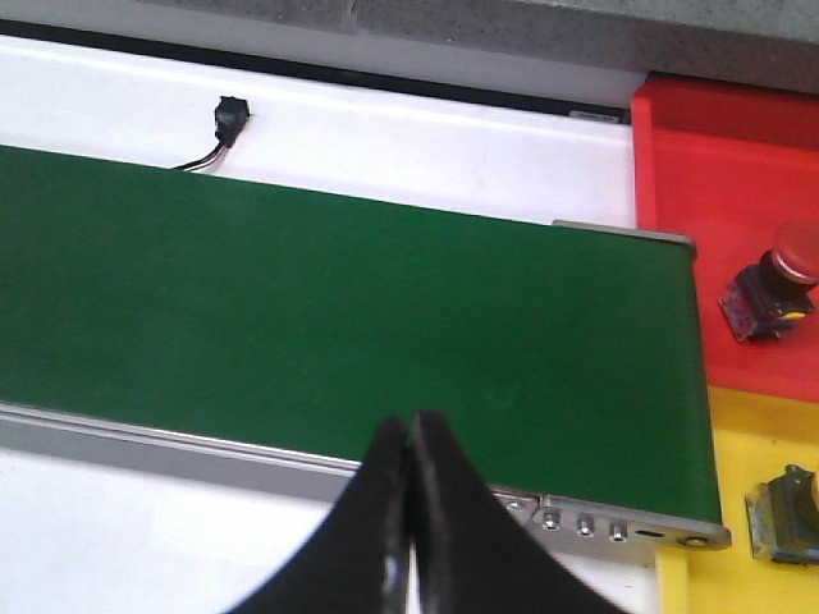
Question: Quick check: is the red button on the right side of the gripper?
1. No
2. Yes
Answer: 2

Question: If the yellow tray near (x=763, y=434) had to go to where the red button near (x=797, y=236) is, what would the move be in the camera's left/right, up/down and forward/back directions?
1. 1.0 centimeters to the right, then 10.9 centimeters up, then 1.4 centimeters back
2. 1.0 centimeters to the right, then 10.9 centimeters down, then 1.4 centimeters back
Answer: 1

